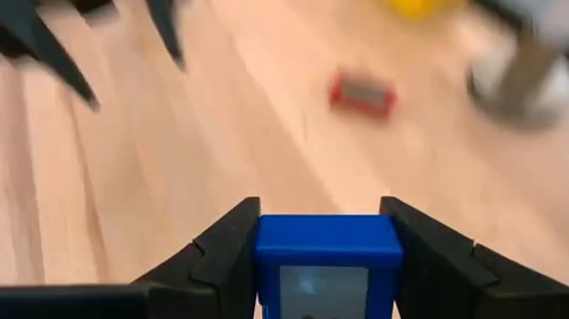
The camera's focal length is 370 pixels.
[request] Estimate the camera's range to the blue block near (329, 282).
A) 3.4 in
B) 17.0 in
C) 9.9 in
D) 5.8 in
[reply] A)
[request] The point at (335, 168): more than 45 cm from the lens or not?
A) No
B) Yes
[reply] A)
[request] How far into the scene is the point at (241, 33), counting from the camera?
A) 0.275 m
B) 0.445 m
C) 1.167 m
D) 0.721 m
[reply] B)
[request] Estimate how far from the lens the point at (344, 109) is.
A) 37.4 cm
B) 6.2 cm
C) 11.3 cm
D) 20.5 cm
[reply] A)
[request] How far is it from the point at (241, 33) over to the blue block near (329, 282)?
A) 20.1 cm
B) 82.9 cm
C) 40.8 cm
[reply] C)
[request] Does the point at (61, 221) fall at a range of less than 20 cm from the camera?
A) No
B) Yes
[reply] A)
